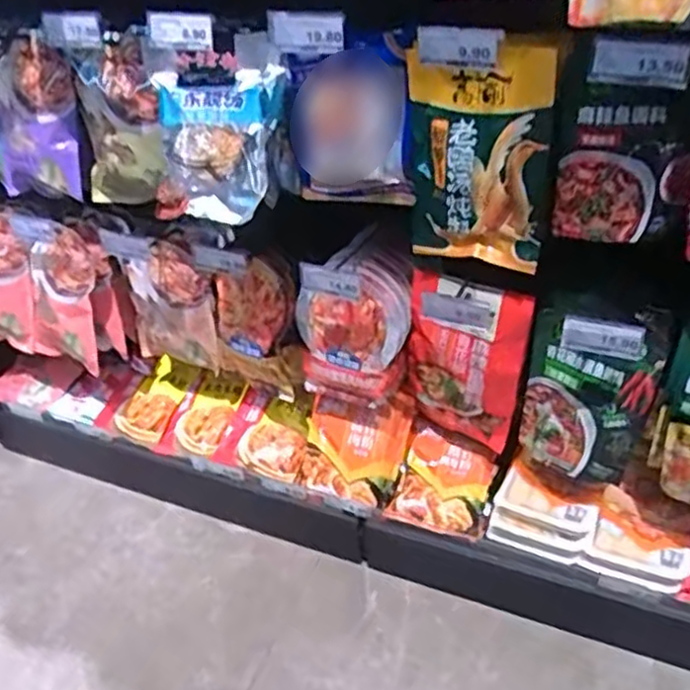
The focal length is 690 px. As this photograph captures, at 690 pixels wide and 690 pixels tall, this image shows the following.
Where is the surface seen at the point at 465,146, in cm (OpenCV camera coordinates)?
(15.7, -25.9, 89.4)

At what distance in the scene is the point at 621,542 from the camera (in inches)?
42.08

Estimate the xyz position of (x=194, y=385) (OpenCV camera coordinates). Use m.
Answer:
(-0.329, 0.087, 1.519)

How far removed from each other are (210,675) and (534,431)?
66.0 cm

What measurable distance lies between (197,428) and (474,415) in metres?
0.584

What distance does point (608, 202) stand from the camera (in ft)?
2.910

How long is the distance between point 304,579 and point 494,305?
0.629 meters

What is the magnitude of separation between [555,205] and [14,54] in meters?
0.877

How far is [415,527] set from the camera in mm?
1189

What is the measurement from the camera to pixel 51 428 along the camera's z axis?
148.8 centimetres

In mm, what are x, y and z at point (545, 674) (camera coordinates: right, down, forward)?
(317, 522, 1095)

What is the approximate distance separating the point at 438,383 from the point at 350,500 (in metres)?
0.268

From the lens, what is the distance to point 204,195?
96.7 cm

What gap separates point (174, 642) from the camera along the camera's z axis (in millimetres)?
1192

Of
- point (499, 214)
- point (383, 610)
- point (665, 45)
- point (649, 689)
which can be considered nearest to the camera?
point (665, 45)

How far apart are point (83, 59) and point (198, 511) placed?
86.8cm

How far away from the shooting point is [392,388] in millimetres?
1182

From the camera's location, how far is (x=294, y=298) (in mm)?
1137

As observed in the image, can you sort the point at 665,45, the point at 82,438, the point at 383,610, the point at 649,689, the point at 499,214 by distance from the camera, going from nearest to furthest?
the point at 665,45, the point at 499,214, the point at 649,689, the point at 383,610, the point at 82,438

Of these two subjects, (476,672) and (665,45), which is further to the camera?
(476,672)

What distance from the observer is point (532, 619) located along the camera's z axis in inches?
47.01

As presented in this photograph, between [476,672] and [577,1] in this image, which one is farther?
[476,672]

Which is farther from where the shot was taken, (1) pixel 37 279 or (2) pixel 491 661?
(1) pixel 37 279
